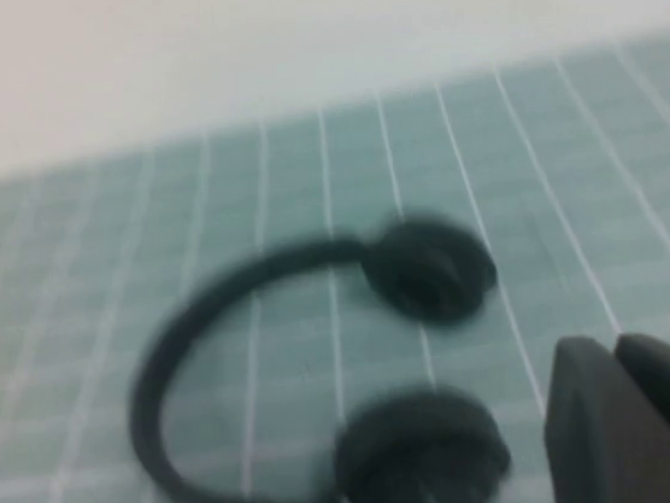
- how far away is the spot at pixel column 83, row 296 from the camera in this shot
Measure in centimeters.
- ~48.1 centimeters
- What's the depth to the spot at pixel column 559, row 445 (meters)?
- ~0.111 meters
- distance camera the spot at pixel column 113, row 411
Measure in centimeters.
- ~39.7 centimeters
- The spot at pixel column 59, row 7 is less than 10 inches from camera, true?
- no
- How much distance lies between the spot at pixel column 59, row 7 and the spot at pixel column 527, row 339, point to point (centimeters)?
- ~43.0 centimeters
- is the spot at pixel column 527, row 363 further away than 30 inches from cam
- no
